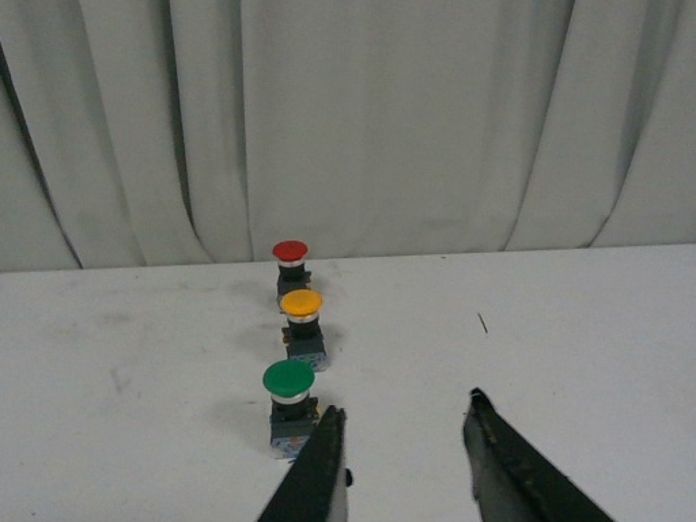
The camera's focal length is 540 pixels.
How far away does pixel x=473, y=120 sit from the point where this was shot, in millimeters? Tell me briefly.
The depth of pixel x=473, y=120 is 623 millimeters.
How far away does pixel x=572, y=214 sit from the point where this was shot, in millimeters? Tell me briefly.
The depth of pixel x=572, y=214 is 702 millimeters.
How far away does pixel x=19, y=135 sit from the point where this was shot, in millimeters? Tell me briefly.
The depth of pixel x=19, y=135 is 613 millimeters.
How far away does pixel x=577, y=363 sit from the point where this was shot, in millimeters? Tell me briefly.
The depth of pixel x=577, y=363 is 525 millimeters.
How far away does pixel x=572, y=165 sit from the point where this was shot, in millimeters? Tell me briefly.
The depth of pixel x=572, y=165 is 660 millimeters.
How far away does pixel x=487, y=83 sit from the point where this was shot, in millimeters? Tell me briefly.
The depth of pixel x=487, y=83 is 602 millimeters.
